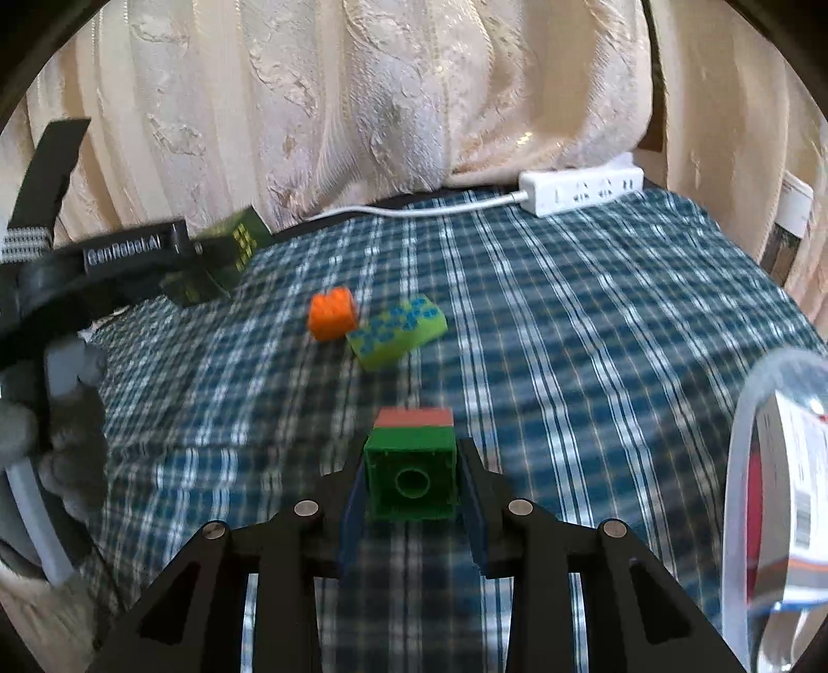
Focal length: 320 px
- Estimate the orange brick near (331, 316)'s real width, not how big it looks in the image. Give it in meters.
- 0.037 meters
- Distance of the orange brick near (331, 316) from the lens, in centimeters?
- 21.7 centimeters
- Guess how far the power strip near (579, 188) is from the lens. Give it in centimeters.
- 27.6 centimeters
